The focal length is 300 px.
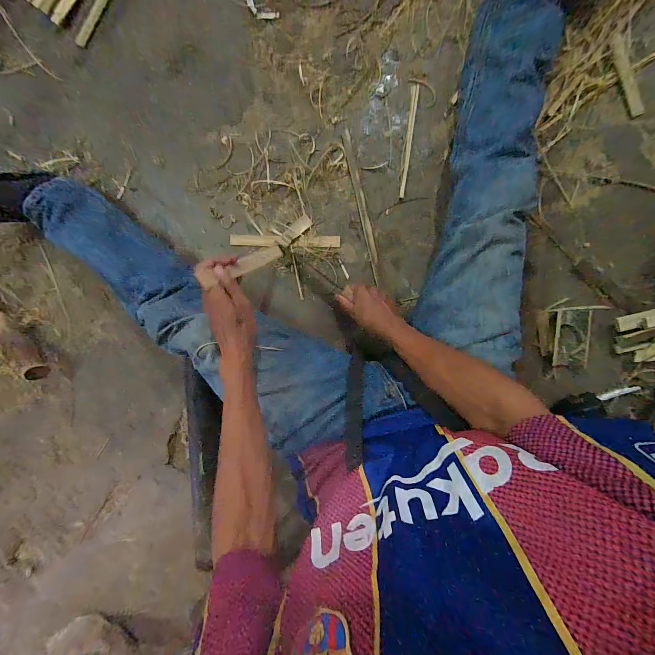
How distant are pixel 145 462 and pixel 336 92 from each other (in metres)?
0.937

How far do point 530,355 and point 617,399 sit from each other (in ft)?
0.662

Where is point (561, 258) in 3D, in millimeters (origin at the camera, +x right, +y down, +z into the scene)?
(481, -143, 622)

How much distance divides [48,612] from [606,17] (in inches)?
69.91

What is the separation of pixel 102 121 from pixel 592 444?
991 millimetres

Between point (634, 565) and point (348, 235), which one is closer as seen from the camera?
point (634, 565)

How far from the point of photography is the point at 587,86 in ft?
1.917

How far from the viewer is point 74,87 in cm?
66.7

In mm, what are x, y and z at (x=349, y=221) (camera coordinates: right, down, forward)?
(47, -226, 641)

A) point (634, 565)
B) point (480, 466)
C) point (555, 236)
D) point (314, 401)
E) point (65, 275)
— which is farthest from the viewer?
point (65, 275)

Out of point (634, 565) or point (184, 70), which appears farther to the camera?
point (184, 70)

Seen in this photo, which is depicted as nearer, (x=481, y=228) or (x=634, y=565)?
(x=634, y=565)

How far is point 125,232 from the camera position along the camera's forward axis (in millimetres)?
622

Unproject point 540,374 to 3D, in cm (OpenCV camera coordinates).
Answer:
(45.2, 9.9, 64.0)

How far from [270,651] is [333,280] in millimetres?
552

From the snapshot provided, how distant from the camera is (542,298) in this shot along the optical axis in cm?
62.8

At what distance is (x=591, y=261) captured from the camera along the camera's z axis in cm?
60.8

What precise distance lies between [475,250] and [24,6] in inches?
41.46

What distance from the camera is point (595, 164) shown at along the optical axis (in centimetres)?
60.7

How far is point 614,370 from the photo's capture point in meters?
0.623

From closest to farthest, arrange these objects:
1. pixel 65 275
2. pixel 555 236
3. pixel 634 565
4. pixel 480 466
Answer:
pixel 634 565 → pixel 480 466 → pixel 555 236 → pixel 65 275

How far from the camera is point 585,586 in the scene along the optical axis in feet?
0.547

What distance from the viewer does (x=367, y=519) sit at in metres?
0.292
